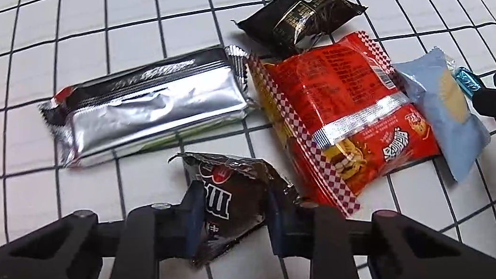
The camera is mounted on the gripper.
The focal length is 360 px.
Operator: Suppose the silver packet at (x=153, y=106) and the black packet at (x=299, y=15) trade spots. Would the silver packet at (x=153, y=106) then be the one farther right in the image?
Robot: yes
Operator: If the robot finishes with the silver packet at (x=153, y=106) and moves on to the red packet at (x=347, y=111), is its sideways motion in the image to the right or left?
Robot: right
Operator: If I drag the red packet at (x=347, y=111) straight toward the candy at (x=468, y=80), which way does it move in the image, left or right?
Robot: right
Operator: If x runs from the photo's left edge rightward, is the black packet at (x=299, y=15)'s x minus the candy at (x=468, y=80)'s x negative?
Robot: yes
